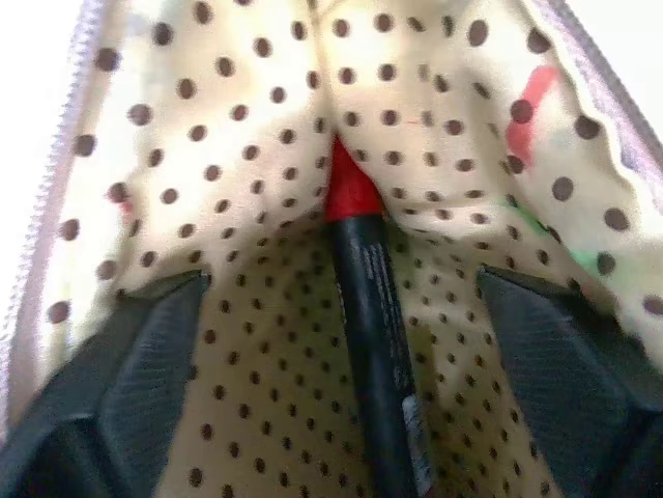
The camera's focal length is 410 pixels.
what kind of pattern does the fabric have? it's covered in dark polka dots on a cream background.
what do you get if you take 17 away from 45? taking 17 away from 45 leaves 28.
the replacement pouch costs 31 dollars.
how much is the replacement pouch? 31 dollars
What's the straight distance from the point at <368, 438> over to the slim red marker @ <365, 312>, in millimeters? 37mm.
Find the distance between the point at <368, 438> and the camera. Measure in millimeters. 119mm.
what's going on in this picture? a dark pen-like object with a red tip is lying inside an open fabric pouch, with two dark gripper fingers on either side of it.
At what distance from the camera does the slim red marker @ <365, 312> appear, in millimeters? 118mm.
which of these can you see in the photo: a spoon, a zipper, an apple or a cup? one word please zipper
